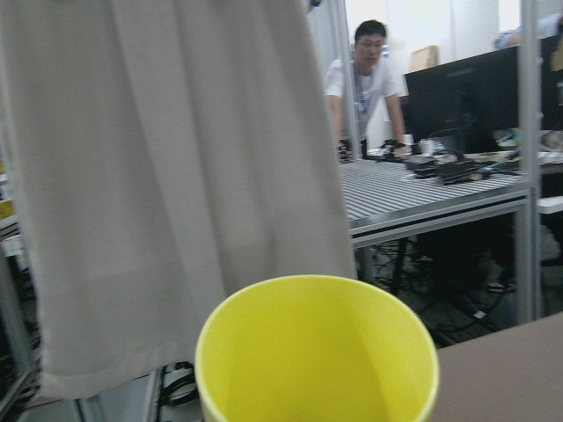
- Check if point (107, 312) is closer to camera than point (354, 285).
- No.
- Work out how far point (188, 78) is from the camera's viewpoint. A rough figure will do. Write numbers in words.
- Eighty centimetres.
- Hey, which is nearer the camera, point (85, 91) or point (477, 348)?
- Point (477, 348).
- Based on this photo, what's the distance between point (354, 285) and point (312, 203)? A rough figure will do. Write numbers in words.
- Seventy-three centimetres.
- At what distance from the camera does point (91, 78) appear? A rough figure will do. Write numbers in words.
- Eighty-three centimetres.
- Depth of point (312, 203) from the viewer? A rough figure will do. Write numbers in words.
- Eighty-eight centimetres.
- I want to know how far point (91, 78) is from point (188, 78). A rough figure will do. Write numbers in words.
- Twenty centimetres.
